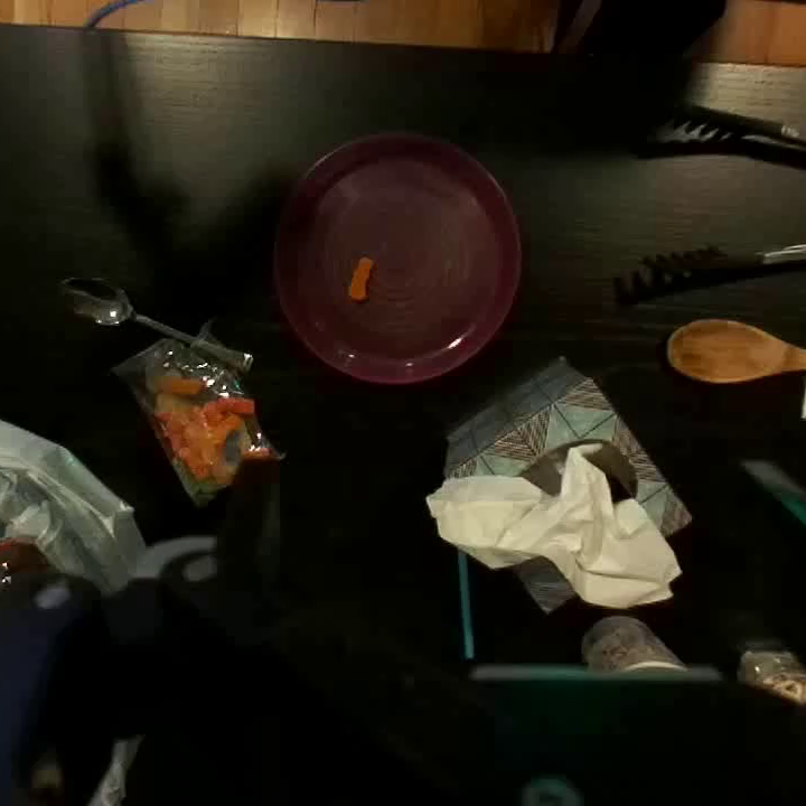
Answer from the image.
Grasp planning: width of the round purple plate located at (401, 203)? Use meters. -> 0.184 m
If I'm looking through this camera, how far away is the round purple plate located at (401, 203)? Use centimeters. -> 62.7 cm
